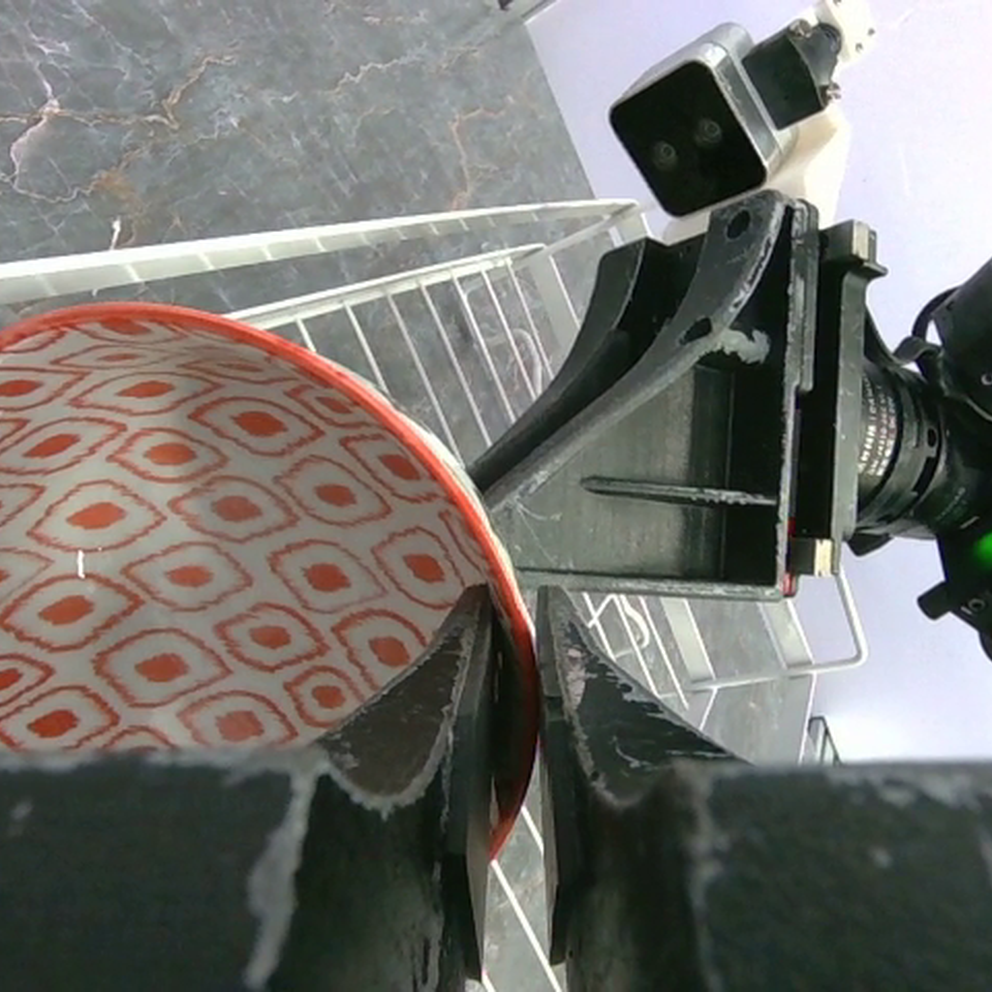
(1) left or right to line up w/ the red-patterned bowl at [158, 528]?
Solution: left
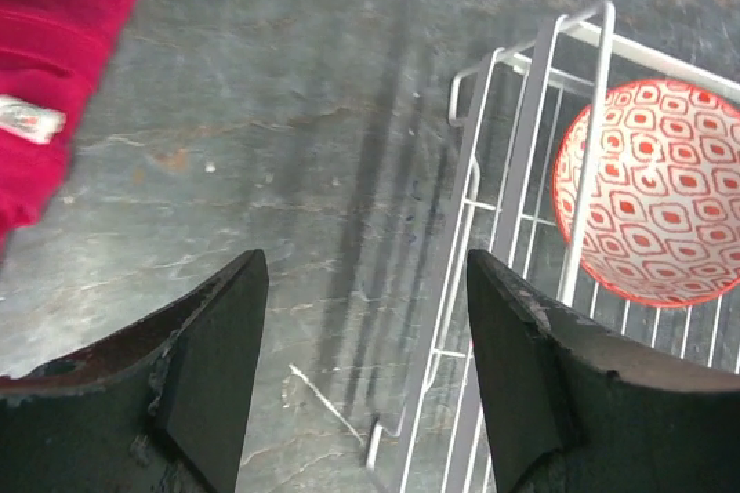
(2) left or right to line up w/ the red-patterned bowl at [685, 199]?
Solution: right
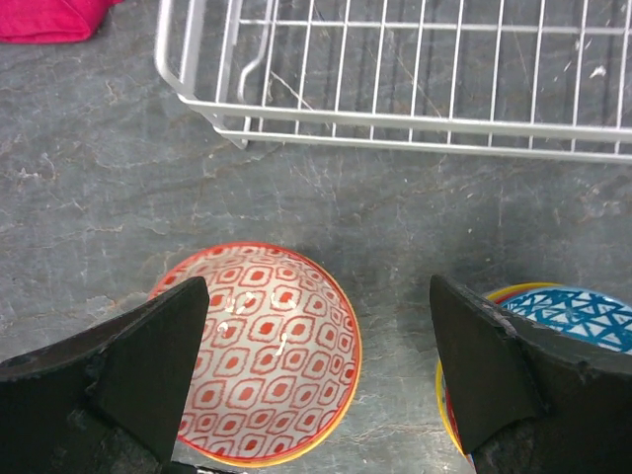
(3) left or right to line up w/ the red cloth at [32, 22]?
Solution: left
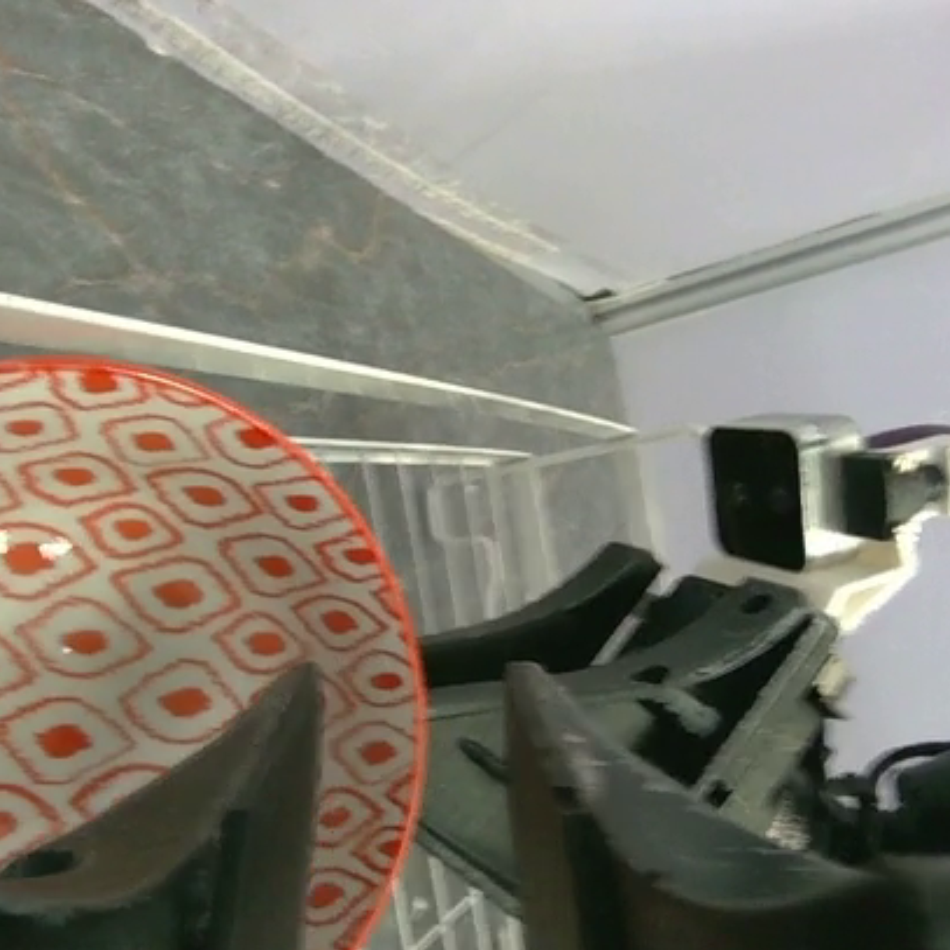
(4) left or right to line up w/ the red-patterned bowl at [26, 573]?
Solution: left
